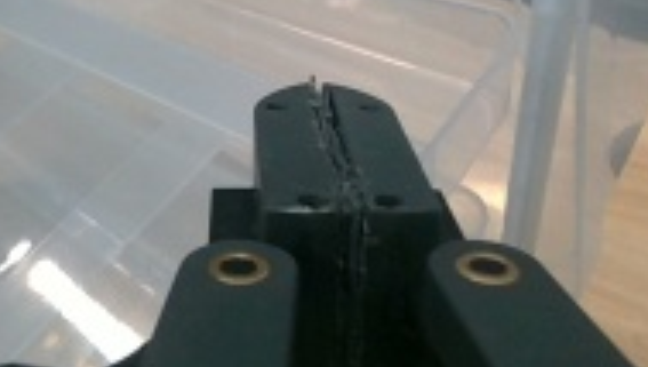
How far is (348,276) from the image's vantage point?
0.086 m

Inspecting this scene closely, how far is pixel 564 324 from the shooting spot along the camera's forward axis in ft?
0.225

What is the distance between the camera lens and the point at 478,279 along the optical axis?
7.5 centimetres

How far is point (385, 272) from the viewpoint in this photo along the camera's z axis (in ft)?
0.278

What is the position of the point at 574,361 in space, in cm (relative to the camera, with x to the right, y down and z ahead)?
(2.0, 1.4, 6.4)

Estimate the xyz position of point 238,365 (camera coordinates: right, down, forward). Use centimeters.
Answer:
(-0.7, 1.4, 6.1)

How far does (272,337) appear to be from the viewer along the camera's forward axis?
65 millimetres

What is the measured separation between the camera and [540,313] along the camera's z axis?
0.229 ft

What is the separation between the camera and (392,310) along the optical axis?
0.283ft

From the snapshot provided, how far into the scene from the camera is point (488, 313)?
2.74 inches

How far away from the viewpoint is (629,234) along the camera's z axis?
35.8 centimetres
